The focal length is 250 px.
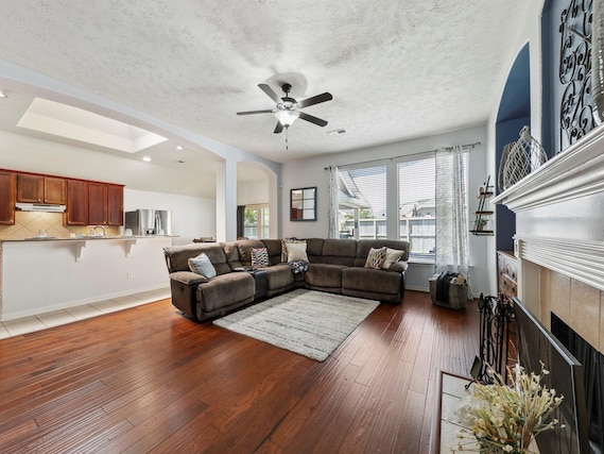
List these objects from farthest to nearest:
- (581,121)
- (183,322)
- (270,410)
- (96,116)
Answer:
(96,116)
(183,322)
(270,410)
(581,121)

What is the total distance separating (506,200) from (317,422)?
205 cm

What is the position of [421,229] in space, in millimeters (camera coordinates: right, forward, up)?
(2222, 4842, -40)

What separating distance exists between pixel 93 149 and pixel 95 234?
2.05 metres

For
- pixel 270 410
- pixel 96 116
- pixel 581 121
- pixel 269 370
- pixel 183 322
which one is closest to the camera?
pixel 581 121

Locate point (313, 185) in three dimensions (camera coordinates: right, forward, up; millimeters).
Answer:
(250, 5866, 961)

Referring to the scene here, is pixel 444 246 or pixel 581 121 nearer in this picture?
pixel 581 121

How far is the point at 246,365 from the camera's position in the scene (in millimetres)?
2185

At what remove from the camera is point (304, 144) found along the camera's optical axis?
4886mm

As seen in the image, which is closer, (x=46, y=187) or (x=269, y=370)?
(x=269, y=370)

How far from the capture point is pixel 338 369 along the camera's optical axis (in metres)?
2.16

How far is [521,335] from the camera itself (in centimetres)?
159

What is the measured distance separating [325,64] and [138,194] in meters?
6.21

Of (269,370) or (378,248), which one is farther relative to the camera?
(378,248)

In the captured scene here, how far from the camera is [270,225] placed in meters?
6.31

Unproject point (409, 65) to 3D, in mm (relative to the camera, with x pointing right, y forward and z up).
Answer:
(1062, 2583, 1614)

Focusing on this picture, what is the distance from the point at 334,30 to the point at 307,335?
9.48 ft

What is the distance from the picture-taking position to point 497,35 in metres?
2.23

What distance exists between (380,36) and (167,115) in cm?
290

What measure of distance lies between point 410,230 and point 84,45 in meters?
5.17

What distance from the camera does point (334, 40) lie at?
219cm

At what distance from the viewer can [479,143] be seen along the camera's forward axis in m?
4.21

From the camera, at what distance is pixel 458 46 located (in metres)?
2.33
